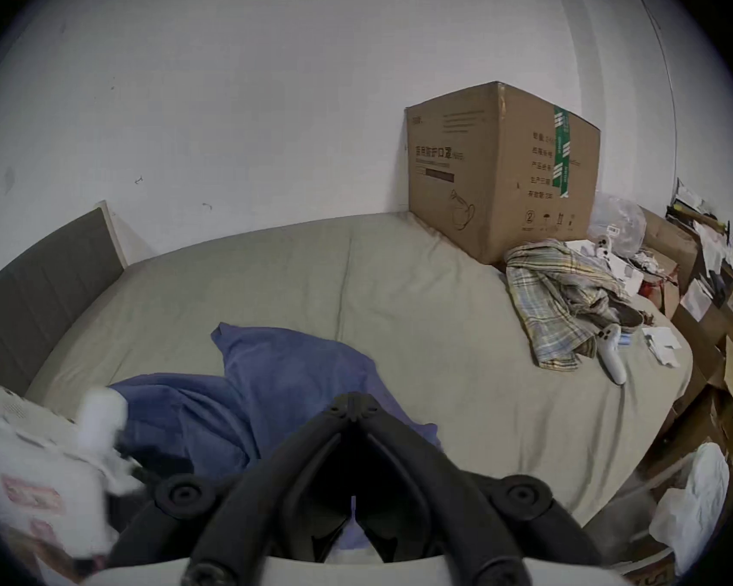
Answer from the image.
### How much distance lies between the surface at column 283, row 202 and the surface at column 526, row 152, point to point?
922 mm

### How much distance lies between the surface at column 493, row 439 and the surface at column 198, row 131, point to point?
1286 mm

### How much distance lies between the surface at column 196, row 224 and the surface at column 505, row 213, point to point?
1199 mm

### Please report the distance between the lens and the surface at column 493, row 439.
242 mm

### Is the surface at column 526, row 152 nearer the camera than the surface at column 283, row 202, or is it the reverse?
the surface at column 526, row 152

